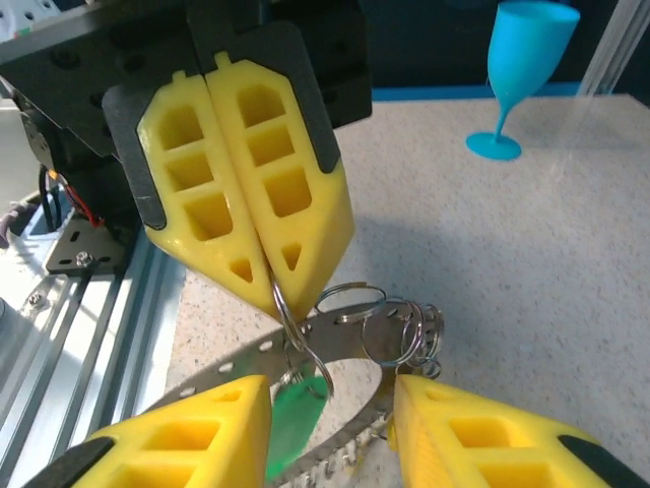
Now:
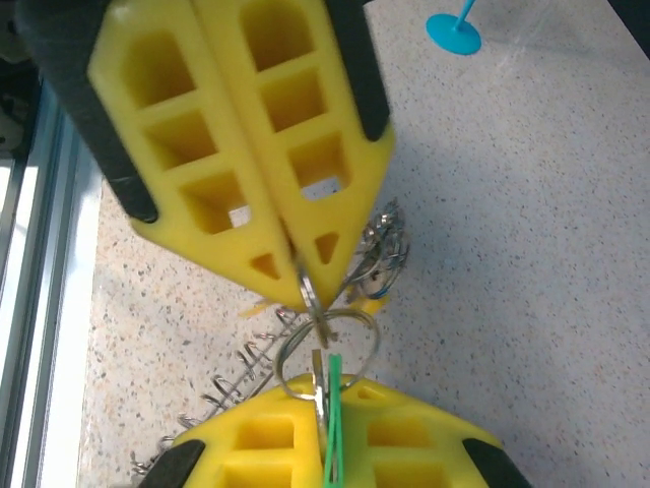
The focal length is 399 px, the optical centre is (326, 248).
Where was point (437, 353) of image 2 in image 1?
hidden
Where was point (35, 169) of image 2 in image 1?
[129, 281]
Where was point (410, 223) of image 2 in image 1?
[476, 311]
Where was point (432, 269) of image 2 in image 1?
[507, 357]
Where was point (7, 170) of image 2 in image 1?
[108, 283]
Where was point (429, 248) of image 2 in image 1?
[500, 335]
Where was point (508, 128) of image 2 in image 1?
[565, 217]
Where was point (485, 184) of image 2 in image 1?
[551, 269]
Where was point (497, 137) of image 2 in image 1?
[554, 226]
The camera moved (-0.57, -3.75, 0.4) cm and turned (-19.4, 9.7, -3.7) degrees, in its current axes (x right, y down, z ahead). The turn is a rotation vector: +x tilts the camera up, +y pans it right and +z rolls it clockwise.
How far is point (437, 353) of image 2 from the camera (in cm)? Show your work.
Same point in image 1: hidden, so can't triangulate
Depth by eye ≈ 30.7 cm
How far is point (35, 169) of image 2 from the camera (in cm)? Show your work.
Same point in image 1: (129, 281)
Lens distortion: small
Corrected for the turn = (129, 281) rotated by (19.4, -9.7, 3.7) degrees = (29, 122)
Disparity in y = 122 - 169 = -47 px
Pixels from centre = 122 - 248 = -126 px
Depth = (focal length × move down - pixels from centre × move ahead) / disparity = (399 × (-3.75) - (-126) × 0.4) / (-47) = (-1496.25 - (-50.4)) / (-47) = -1445.85 / (-47) = 30.8 cm
